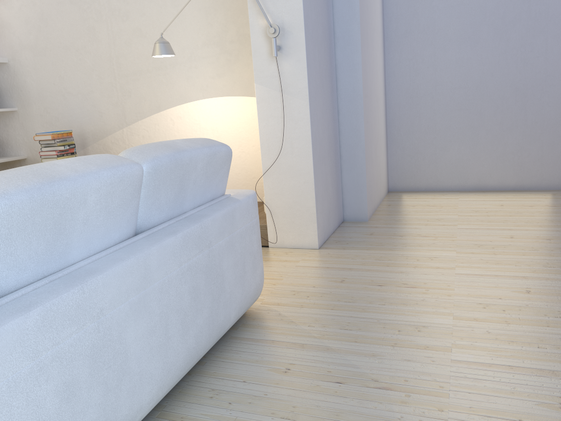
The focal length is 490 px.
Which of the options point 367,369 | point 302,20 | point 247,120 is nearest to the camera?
point 367,369

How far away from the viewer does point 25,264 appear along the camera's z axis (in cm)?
119

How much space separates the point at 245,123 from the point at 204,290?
2.37m

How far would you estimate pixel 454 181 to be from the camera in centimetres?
461

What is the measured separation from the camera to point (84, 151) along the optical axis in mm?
4549

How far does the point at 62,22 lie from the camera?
14.1ft

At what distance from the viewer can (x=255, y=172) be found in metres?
3.99

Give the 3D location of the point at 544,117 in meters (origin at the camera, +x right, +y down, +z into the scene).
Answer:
(2.30, -0.81, 4.22)

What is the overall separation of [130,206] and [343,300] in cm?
122

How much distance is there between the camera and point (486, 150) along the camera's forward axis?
14.6 feet

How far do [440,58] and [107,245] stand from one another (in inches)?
150

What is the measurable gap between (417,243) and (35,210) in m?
2.47

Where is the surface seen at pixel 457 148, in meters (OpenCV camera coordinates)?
(1.65, -0.57, 4.53)

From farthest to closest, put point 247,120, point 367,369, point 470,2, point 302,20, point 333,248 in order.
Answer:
point 470,2, point 247,120, point 333,248, point 302,20, point 367,369

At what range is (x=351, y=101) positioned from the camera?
3.60 m

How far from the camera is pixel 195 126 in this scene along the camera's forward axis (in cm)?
408

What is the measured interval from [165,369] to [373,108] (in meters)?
3.02

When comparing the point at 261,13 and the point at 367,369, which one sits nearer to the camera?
the point at 367,369

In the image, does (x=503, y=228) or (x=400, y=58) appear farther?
(x=400, y=58)

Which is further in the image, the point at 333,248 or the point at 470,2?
the point at 470,2

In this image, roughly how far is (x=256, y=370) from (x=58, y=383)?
825 millimetres

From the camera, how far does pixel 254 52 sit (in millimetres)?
3023

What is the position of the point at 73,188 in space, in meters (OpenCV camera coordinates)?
(-0.54, -0.06, 1.27)
